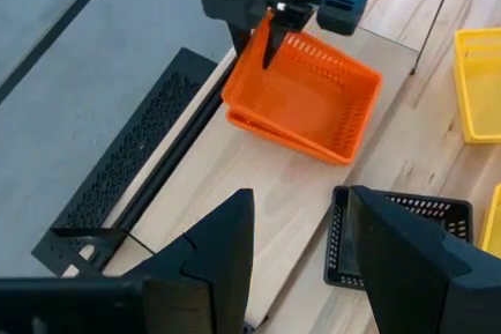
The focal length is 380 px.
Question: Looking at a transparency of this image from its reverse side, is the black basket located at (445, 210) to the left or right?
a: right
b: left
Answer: b

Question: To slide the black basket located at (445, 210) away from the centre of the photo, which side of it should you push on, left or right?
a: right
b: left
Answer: b

